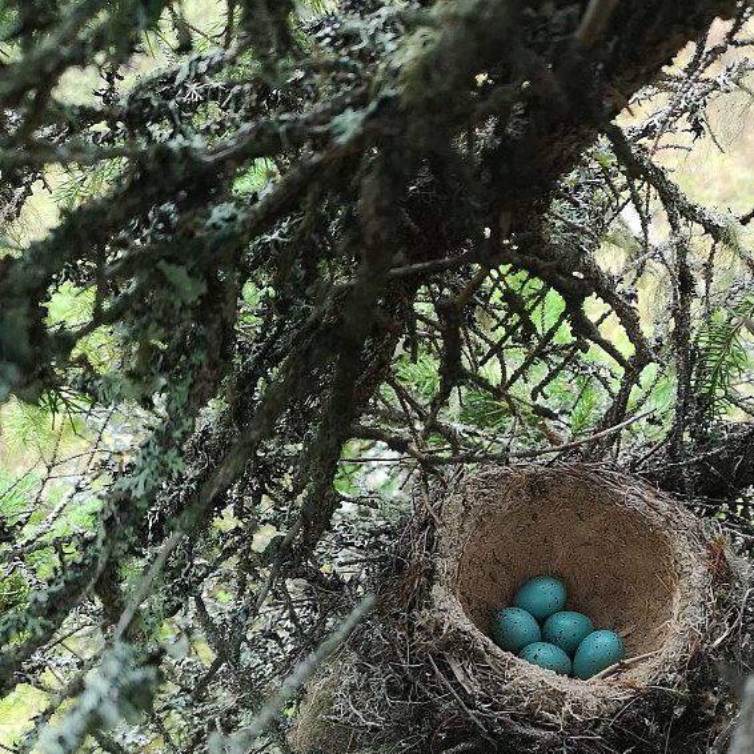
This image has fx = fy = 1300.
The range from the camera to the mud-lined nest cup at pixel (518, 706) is 18.5 in.
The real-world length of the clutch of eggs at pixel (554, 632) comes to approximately 2.3 in.
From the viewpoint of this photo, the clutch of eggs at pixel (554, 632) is 23.8 in away.
